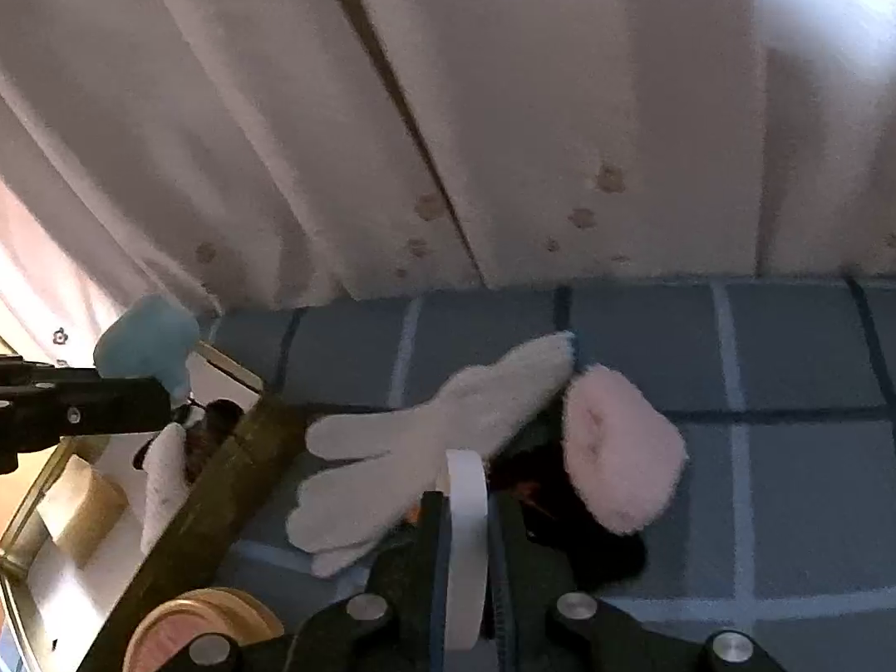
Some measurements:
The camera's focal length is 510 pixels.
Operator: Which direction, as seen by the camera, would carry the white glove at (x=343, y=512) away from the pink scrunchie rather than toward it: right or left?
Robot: Left
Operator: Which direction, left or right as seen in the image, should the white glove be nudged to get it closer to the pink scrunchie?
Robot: Right
